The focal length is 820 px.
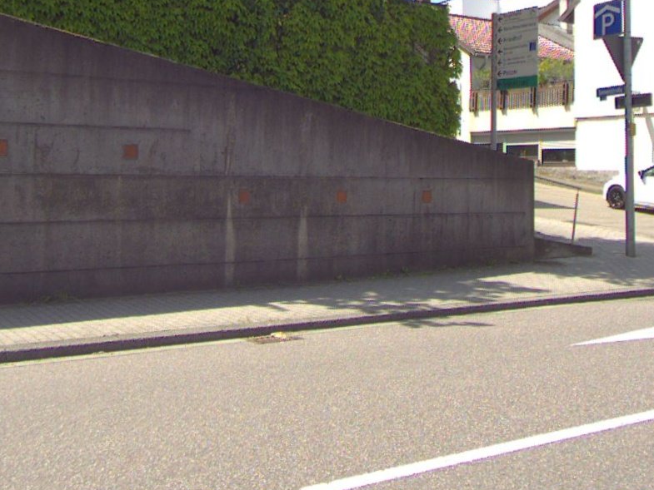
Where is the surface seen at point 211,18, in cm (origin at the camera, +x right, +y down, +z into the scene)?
(-171, -324, 1186)

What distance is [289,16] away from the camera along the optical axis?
12.6 metres

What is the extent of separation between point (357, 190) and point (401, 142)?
1.01 m

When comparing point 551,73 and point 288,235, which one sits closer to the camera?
point 288,235

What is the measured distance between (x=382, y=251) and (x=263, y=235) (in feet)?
6.61

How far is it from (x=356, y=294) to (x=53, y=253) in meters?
3.32

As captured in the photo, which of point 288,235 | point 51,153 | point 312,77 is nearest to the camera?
point 51,153

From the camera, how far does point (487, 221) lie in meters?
12.6

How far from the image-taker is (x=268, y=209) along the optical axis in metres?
10.1

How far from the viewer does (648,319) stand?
8.62 metres

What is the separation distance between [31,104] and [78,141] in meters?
0.65

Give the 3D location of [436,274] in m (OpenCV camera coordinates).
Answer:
(1.37, 0.34, 11.04)

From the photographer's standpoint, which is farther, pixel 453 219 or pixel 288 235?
pixel 453 219

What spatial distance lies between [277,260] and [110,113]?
9.26ft

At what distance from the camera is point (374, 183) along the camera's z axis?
11.2 metres

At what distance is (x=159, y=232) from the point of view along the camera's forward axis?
9234 millimetres

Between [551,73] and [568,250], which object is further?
[551,73]

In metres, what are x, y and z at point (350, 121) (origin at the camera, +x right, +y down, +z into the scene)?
(0.28, -1.57, 10.82)

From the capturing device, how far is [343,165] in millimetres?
10829

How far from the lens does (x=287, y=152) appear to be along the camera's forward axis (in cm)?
1025

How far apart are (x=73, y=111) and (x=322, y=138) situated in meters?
3.40

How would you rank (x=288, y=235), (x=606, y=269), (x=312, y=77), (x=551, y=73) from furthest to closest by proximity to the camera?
(x=551, y=73), (x=312, y=77), (x=606, y=269), (x=288, y=235)

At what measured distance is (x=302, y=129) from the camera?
34.1ft
